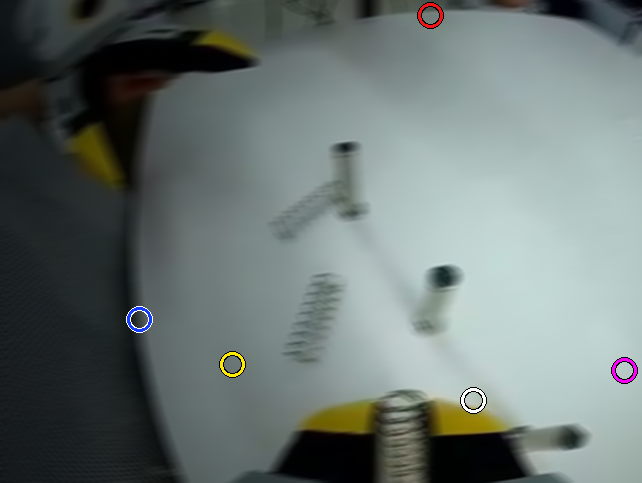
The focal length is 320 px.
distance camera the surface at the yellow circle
roughly 17.9 cm
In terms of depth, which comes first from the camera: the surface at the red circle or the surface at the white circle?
the surface at the white circle
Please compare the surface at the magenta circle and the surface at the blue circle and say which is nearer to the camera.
the surface at the magenta circle
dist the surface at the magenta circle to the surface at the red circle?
roughly 67.6 cm
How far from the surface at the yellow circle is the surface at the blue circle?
roughly 9.2 cm
